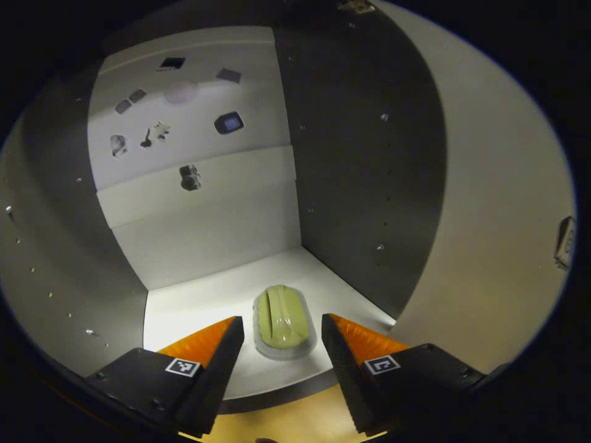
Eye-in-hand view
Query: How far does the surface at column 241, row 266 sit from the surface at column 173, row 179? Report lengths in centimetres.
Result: 23.3
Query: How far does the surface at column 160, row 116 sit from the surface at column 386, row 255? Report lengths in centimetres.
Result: 40.1
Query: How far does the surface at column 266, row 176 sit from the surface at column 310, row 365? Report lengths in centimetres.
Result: 34.0
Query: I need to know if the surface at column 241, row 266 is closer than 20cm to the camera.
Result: no
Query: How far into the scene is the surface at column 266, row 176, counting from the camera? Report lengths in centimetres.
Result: 34.5
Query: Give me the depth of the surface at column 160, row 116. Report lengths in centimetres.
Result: 21.7
